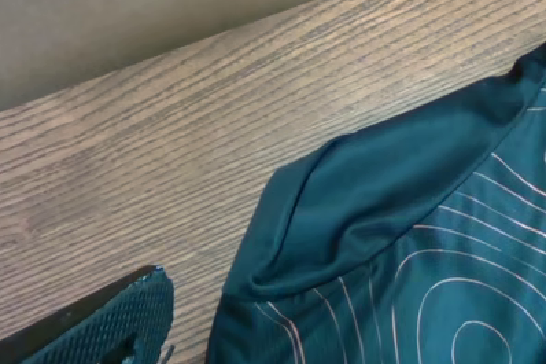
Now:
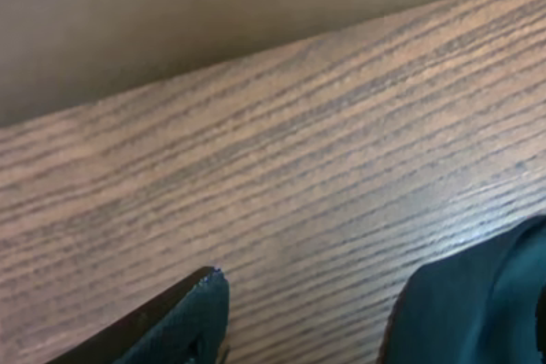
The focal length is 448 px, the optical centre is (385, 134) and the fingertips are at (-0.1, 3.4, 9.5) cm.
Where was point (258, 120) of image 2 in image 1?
[183, 90]
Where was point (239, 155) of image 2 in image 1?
[171, 114]
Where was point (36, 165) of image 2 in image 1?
[37, 129]
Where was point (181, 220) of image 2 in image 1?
[134, 155]
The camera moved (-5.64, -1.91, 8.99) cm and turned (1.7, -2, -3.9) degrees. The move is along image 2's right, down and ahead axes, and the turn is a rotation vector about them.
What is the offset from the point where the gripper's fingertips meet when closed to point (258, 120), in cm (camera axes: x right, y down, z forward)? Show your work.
Match in image 1: (183, 90)
Lens distortion: small
Without the rotation = (183, 90) rotated by (-1.7, 2, 3.9) degrees = (205, 91)
Parallax in x = 205 - 258 = -53 px
Pixels from centre = 205 - 385 = -180 px
Depth = (focal length * move right - pixels from centre * move ahead) / parallax = (448 * (-5.64) - (-180) * 8.99) / (-53) = (-2526.72 - (-1618.2)) / (-53) = -908.52 / (-53) = 17.1 cm
Right of the camera = (x - centre x) * depth / focal length = (258 - 385) * 17.1 / 448 = -4.8 cm
Down from the camera = (y - centre y) * depth / focal length = (120 - 134) * 17.1 / 448 = -0.5 cm
Offset = (right, down, depth) - fingertips = (-4.8, -0.5, 17.1) - (-0.1, 3.4, 9.5) = (-4.7, -3.9, 7.6) cm
Between the fingers? no
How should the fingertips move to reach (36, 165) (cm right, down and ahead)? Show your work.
Match in image 1: (37, 129)
Lens distortion: small
Without the rotation = (37, 129) rotated by (-1.7, 2, 3.9) degrees = (62, 120)
Parallax in y = 120 - 165 = -45 px
Pixels from centre = 120 - 134 = -14 px
Depth = (focal length * move down - pixels from centre * move ahead) / parallax = (448 * (-1.91) - (-14) * 8.99) / (-45) = (-855.68 - (-125.86)) / (-45) = -729.82 / (-45) = 16.2 cm
Right of the camera: about -12.8 cm
Down from the camera: about 1.1 cm
Offset = (right, down, depth) - fingertips = (-12.8, 1.1, 16.2) - (-0.1, 3.4, 9.5) = (-12.7, -2.3, 6.7) cm
Between the fingers? no
